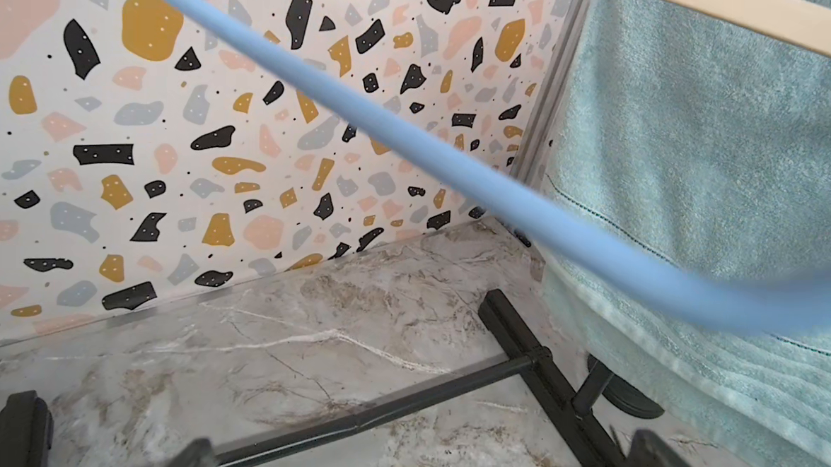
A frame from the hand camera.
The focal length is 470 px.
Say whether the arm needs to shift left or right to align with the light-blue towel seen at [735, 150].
Right.
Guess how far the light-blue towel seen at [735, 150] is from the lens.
Approx. 30.9cm.
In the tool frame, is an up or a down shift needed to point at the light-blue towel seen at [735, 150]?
Down.
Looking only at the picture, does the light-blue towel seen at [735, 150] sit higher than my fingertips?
Yes.
